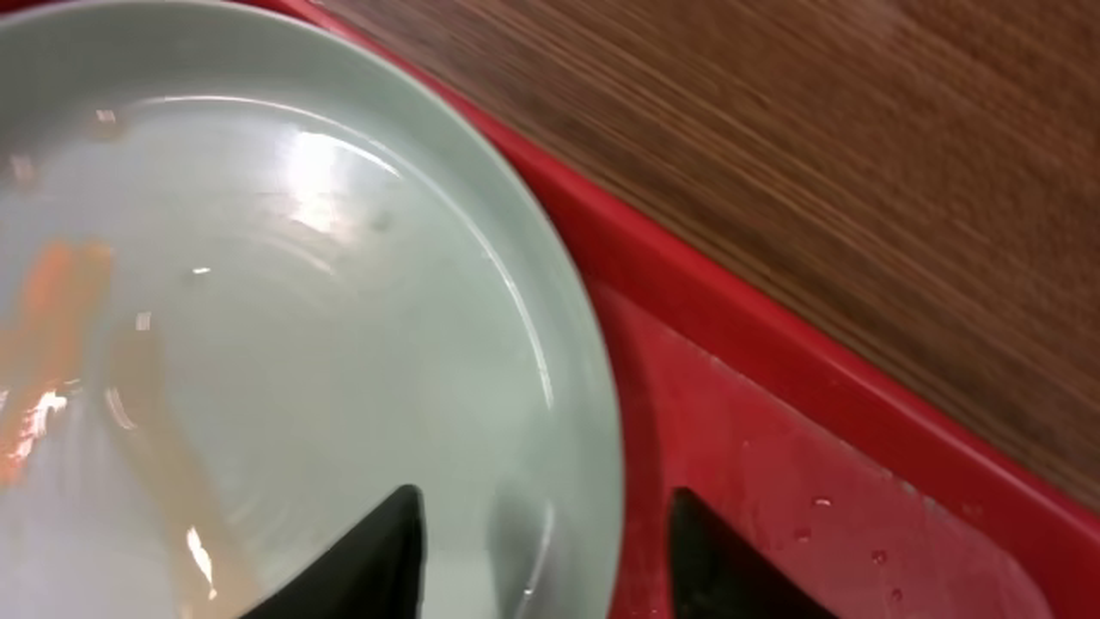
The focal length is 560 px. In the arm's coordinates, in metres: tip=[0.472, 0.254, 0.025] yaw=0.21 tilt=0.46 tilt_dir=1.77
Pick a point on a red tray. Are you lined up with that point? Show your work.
Red tray: pixel (911, 527)
Spot straight below the gripper: (543, 471)
Gap right in the picture ≈ 0.081 m
Gap up in the picture ≈ -0.012 m
Picture right, in the arm's axes = (cos(yaw), sin(yaw)) = (cos(0.21), sin(0.21)) = (0.978, 0.208)
Picture up, in the arm's axes = (-sin(yaw), cos(yaw)) = (-0.208, 0.978)
Move = gap right × picture right + gap up × picture up = 0.081 × (0.978, 0.208) + (-0.012) × (-0.208, 0.978) = (0.082, 0.005) m
New position = tip + move = (0.472, 0.254) + (0.082, 0.005) = (0.554, 0.259) m
Length of the move = √(0.082² + 0.005²) = 0.082 m
Lined up (within 0.02 m)? 0.082 ≥ 0.02, so no
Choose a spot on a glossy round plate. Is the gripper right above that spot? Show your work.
Glossy round plate: pixel (341, 269)
Spot straight below the gripper: (543, 471)
Gap right in the picture ≈ -0.046 m
Gap up in the picture ≈ 0.044 m
Picture right, in the arm's axes = (cos(yaw), sin(yaw)) = (cos(0.21), sin(0.21)) = (0.978, 0.208)
Picture up, in the arm's axes = (-sin(yaw), cos(yaw)) = (-0.208, 0.978)
Move = gap right × picture right + gap up × picture up = -0.046 × (0.978, 0.208) + 0.044 × (-0.208, 0.978) = (-0.054, 0.033) m
New position = tip + move = (0.472, 0.254) + (-0.054, 0.033) = (0.418, 0.287) m
Length of the move = √((-0.054)² + 0.033²) = 0.063 m
Lined up (within 0.02 m)? 0.063 ≥ 0.02, so no
